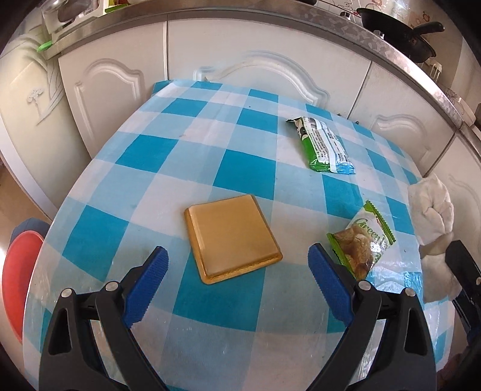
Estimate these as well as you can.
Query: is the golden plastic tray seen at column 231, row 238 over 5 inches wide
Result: no
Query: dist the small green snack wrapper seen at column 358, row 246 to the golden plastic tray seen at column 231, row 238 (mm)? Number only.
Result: 105
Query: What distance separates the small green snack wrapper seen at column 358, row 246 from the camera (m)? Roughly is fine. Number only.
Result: 0.12
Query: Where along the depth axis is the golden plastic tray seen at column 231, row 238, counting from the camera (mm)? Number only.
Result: 128
